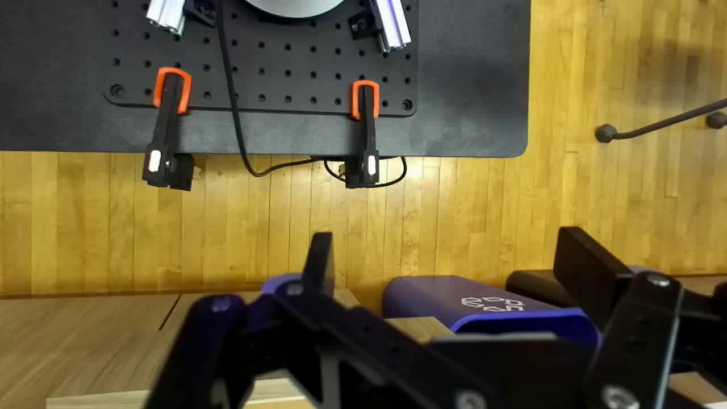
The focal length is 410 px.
Input: Relative to the camera, is pixel <118, 168> farther off than the black table at pixel <471, 74>? Return JSON.
Output: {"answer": true}
Input: the camera and pixel <303, 249> more than 100 inches apart? Return JSON.
Output: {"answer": false}
Input: Could you tell me how far apart pixel <431, 229> and the black table at pixel <471, 74> really are? Measure in inches. Return JSON.
Output: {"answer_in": 34.5}
Input: please estimate depth for pixel <431, 229>
Measure in inches. Return JSON.
Output: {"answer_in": 51.9}
Input: What's the depth of pixel <631, 231> in this frame? Measure in inches. Return JSON.
Output: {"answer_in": 60.3}
Input: In this picture, how far from the camera is pixel <615, 36>? Measure in inches. Return JSON.
Output: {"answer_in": 58.2}
Input: farther from camera: pixel <59, 326> than pixel <239, 164>? Return JSON.
Output: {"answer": false}
